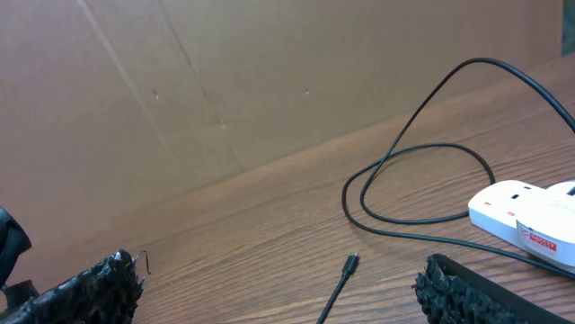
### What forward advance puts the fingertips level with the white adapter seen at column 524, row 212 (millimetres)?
137

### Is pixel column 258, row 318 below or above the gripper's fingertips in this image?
below

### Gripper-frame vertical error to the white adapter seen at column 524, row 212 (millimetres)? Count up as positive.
-73

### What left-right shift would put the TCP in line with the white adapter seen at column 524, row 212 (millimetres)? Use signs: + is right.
206

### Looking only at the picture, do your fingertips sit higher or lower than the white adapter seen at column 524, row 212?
lower

